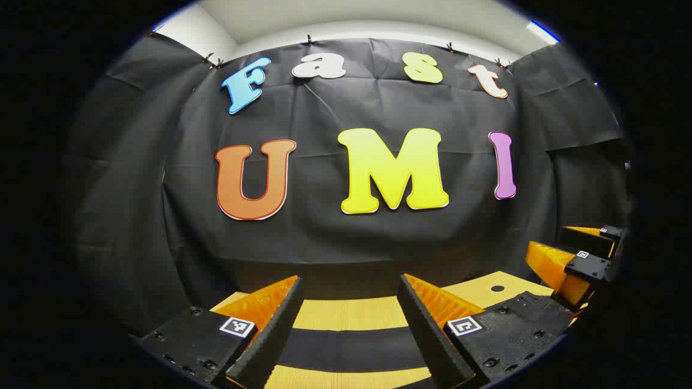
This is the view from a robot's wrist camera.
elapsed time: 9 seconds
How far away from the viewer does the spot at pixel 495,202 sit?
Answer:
55.3 centimetres
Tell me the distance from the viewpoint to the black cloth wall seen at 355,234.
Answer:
52.0 centimetres
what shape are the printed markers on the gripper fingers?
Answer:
they're square.
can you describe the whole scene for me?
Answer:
a fisheye view looks over a light wooden surface with dark bands towards a black cloth backdrop with colorful letters spelling "fast umi". two gripper fingers with orange parts and black-and-white square markers reach in from the bottom, and another similar orange and black device sits at the right.
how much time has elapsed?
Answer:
9 seconds have elapsed.
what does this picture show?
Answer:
it shows a gripper's orange and black fingers over a wooden surface, in front of a black curtain with colorful letters on it.
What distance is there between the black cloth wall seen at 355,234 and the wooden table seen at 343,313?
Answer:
29.2 centimetres
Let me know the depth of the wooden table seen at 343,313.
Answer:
48.7 centimetres
